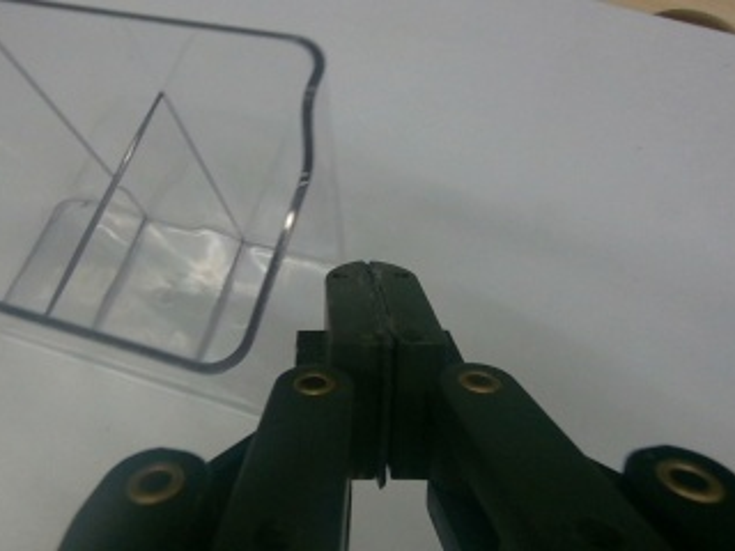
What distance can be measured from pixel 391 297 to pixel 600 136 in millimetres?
150

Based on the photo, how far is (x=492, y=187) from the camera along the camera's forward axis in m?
0.193

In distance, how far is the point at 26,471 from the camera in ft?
0.515

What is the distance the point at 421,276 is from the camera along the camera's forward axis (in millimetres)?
180

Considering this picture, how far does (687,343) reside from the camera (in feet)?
0.555

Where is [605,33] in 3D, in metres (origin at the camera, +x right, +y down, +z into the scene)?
(0.100, -0.103, 0.220)

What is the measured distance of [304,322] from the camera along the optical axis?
0.174m

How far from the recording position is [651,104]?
8.07 inches

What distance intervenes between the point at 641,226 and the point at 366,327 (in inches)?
5.65

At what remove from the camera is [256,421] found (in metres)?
0.162

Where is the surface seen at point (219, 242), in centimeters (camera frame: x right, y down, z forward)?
(-5.7, -1.3, 18.8)

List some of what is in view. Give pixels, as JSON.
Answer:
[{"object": "clear organizer", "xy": [113, 207]}]

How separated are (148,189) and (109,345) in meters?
0.066

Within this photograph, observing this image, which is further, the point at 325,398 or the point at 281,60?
the point at 281,60

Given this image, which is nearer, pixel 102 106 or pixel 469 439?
pixel 469 439

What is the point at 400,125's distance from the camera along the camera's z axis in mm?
205

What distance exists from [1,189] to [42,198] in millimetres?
22

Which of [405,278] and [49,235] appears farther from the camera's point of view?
[49,235]
